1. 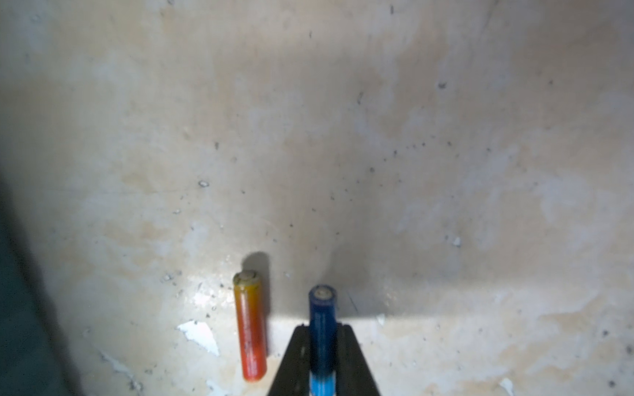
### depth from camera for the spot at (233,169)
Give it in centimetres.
Around 8.9 cm.

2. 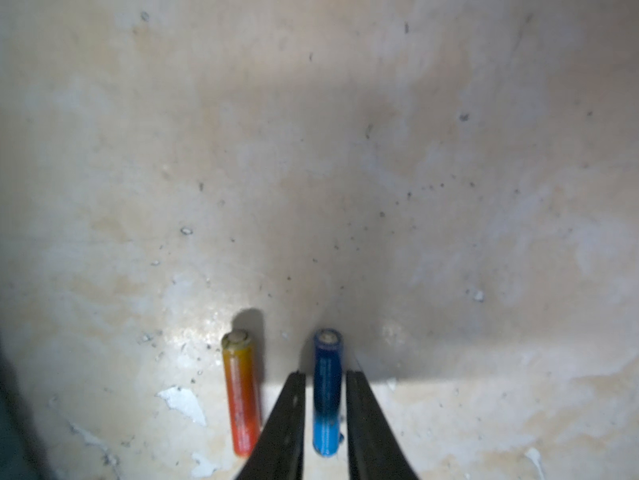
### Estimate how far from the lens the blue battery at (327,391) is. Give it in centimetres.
Looks like 9.1 cm.

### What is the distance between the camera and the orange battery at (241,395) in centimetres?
Estimated at 8.8 cm.

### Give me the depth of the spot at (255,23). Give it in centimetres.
7.2 cm from the camera.

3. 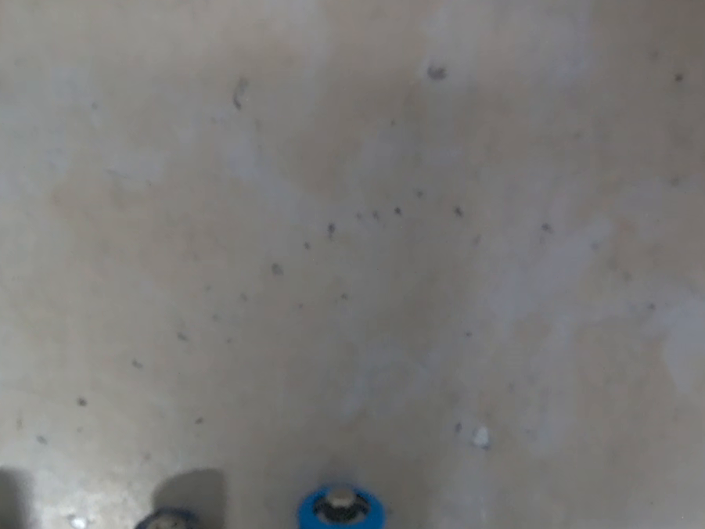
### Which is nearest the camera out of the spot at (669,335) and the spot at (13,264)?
The spot at (13,264) is nearer.

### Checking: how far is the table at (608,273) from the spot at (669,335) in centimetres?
I'd say 1.6 cm.

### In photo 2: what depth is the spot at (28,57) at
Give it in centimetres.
The camera is 7.0 cm from the spot at (28,57).

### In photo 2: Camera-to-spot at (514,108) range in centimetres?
It's about 8.1 cm away.

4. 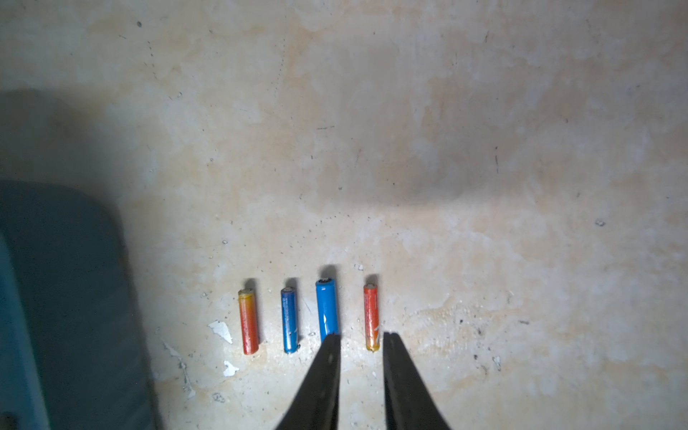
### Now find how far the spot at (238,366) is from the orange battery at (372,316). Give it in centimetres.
The distance is about 10.8 cm.

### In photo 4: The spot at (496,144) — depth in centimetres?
The camera is 17.2 cm from the spot at (496,144).

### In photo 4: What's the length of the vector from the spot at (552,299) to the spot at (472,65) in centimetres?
Straight line: 16.9 cm.

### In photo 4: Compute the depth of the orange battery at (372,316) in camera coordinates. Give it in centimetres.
17.1 cm, roughly.

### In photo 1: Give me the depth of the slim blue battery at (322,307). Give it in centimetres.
Estimated at 8.5 cm.

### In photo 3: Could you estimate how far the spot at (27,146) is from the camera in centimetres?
Around 7.3 cm.

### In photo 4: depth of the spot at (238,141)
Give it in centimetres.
Depth: 17.2 cm.

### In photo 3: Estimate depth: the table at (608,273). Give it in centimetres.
9.1 cm.

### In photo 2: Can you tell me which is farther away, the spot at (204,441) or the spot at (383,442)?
I think the spot at (204,441).

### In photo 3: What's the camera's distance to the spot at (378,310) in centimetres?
The spot at (378,310) sits about 8.4 cm away.

